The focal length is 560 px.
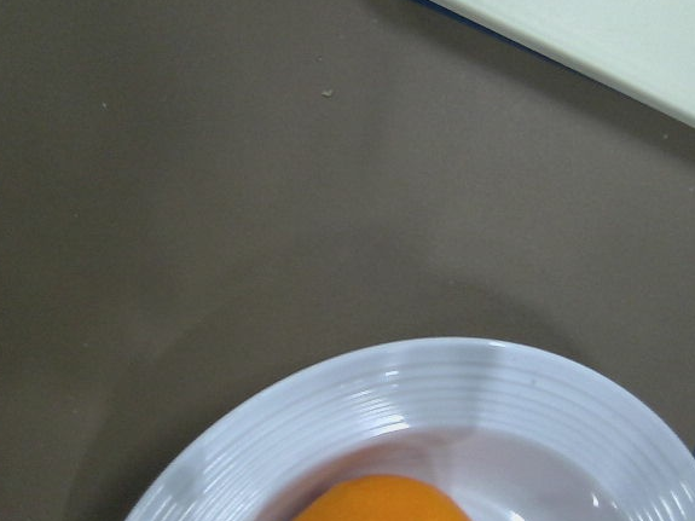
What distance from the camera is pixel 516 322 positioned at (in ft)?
0.69

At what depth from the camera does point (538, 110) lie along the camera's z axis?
0.688ft

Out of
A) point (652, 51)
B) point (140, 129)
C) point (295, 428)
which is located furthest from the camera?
point (652, 51)

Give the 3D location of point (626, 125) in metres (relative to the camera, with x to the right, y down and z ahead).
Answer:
(0.107, -0.052, 0.215)

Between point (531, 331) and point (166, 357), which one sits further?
point (531, 331)

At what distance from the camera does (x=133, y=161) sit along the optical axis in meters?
0.19

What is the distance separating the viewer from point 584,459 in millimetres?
187

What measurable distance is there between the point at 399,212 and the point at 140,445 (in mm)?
121

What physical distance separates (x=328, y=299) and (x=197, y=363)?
1.97 inches

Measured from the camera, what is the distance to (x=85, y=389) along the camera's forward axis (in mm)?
187

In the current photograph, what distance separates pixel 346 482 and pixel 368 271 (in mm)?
72

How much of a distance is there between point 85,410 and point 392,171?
0.437ft

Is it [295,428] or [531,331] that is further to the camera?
[531,331]

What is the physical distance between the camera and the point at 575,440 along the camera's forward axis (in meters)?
0.18

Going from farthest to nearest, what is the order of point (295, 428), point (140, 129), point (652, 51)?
point (652, 51) > point (140, 129) > point (295, 428)

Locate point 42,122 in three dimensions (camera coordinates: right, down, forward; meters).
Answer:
(-0.099, -0.045, 0.184)

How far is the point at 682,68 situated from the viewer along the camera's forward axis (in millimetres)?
215

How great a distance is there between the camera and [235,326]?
0.637ft

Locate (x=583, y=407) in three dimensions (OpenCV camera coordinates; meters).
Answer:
(0.077, 0.048, 0.182)

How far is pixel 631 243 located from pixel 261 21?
16.1 cm

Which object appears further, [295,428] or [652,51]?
[652,51]

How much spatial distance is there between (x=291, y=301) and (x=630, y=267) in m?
0.13

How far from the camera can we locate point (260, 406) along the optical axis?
16.4cm
